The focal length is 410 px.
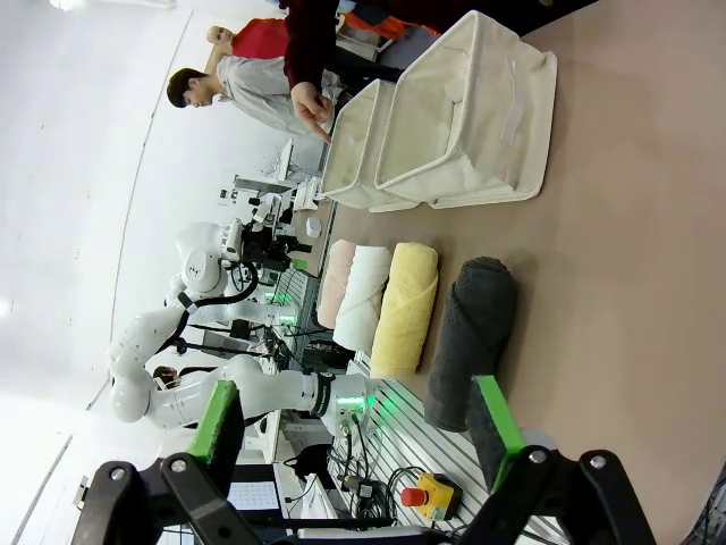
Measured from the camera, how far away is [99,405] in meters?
3.665

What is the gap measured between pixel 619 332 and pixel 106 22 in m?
5.684

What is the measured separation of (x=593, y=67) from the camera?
39.8 cm

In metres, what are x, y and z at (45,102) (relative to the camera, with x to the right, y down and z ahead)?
(-3.807, -2.135, 3.530)

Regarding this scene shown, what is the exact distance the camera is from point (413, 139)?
0.703 meters

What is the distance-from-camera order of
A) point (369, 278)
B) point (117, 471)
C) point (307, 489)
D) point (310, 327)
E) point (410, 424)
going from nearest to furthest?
point (117, 471) < point (369, 278) < point (410, 424) < point (307, 489) < point (310, 327)

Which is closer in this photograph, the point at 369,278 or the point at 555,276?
the point at 555,276

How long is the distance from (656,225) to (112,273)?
16.638 ft

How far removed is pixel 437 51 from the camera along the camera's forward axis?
569 mm

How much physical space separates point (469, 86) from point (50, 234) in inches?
202.45

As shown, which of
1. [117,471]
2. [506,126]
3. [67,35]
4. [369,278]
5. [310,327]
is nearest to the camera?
[117,471]

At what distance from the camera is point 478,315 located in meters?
0.456

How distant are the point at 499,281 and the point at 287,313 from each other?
185.9cm

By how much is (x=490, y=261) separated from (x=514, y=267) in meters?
0.043

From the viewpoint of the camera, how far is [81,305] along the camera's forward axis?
4.103m

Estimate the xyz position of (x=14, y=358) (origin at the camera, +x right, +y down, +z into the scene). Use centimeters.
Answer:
(-435.5, 96.4, 372.6)

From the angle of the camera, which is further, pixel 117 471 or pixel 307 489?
pixel 307 489

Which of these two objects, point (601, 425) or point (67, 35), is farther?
point (67, 35)

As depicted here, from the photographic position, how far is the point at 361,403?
1.115 meters

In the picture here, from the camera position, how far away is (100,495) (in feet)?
0.244

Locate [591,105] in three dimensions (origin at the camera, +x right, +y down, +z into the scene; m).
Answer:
(0.267, -0.206, 0.399)

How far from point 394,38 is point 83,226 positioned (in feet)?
12.988

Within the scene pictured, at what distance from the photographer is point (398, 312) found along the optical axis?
634 millimetres
